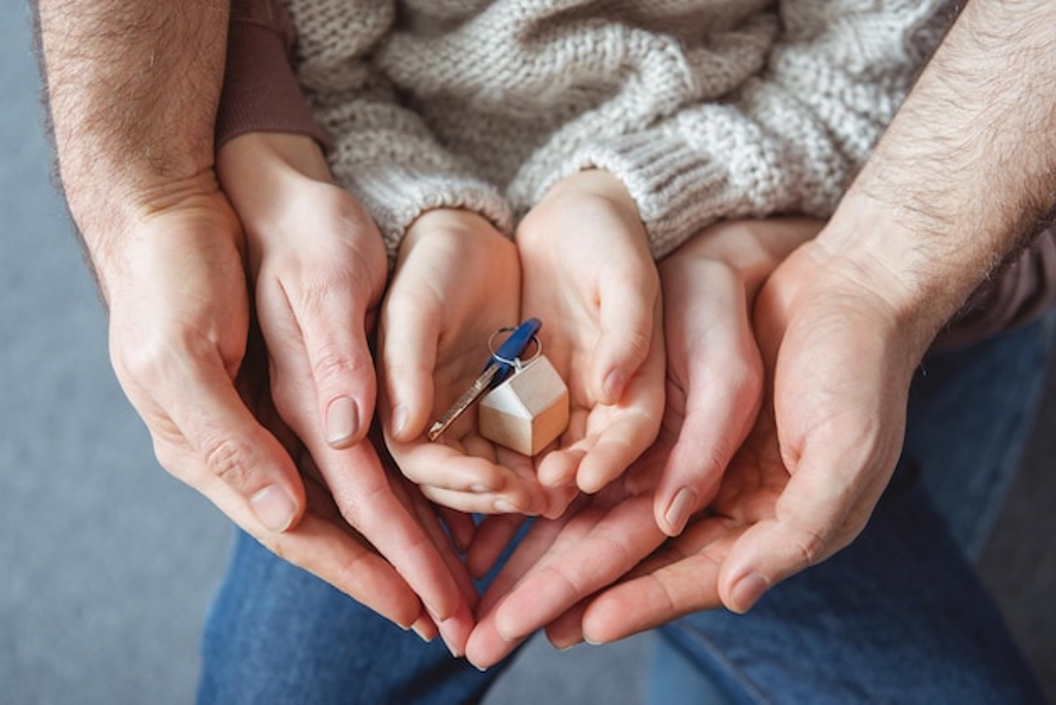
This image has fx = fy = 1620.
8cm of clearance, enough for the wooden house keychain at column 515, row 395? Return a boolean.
True
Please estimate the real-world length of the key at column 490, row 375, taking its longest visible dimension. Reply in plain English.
Estimated 5.7cm.
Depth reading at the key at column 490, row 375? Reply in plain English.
The depth is 56.6cm.
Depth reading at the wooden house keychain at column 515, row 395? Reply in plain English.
Approximately 54.6cm.
